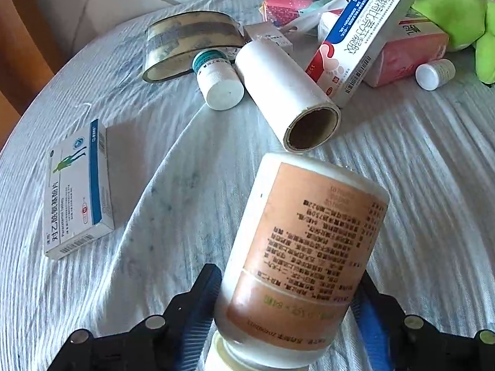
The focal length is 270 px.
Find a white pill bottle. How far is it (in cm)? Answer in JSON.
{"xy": [312, 219], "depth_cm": 7.9}
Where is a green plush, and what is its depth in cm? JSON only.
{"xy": [473, 12], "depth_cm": 18.6}
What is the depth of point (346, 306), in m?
0.090
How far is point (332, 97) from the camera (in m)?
0.198
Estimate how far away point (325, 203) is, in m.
0.079
